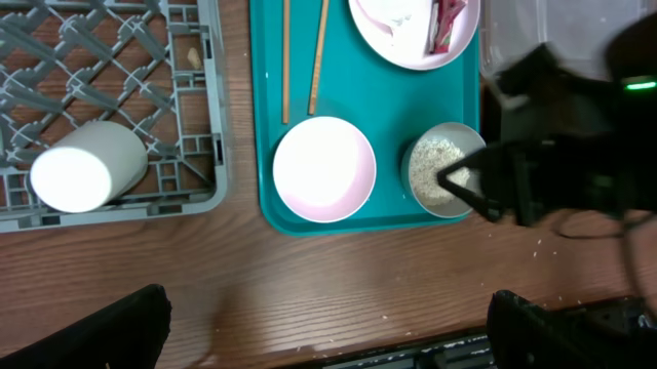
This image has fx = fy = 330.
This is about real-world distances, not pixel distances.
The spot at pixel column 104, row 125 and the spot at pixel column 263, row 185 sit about 0.169 m from each other.
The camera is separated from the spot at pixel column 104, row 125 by 0.320 m.
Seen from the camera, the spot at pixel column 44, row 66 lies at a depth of 0.333 m.
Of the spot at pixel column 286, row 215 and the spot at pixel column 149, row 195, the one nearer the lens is the spot at pixel column 149, row 195.
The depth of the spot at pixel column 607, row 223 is 0.549 m.
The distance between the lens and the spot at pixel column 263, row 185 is 0.397 m.
